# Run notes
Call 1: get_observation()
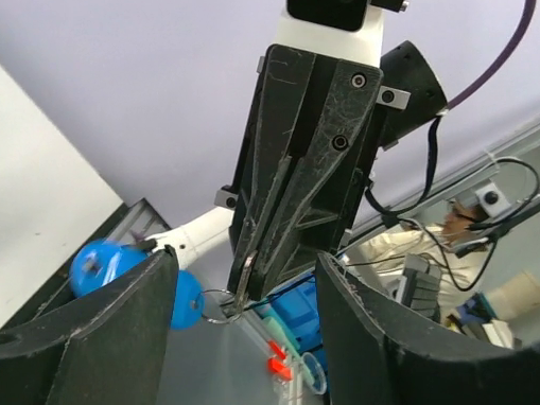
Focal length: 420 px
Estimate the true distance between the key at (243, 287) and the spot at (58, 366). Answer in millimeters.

95 millimetres

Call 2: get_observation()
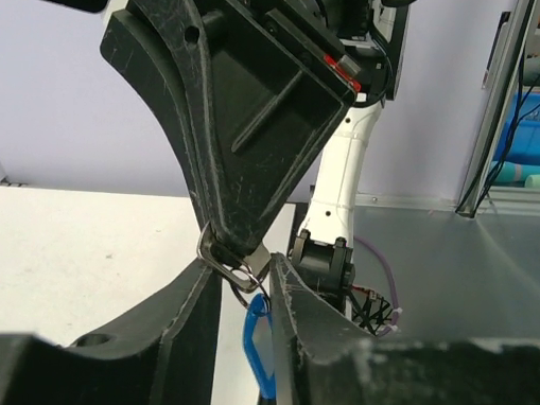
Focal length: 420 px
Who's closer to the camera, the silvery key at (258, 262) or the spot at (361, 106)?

The silvery key at (258, 262).

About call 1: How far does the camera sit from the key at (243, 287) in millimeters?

Maybe 155 millimetres.

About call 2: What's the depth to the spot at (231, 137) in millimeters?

Maybe 145 millimetres.

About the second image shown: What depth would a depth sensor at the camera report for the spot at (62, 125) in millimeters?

Around 870 millimetres.

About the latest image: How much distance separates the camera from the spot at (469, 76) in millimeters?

Its depth is about 664 millimetres.

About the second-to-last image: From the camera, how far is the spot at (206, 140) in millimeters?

Looks like 786 millimetres.

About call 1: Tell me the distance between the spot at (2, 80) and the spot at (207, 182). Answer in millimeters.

It's about 393 millimetres.

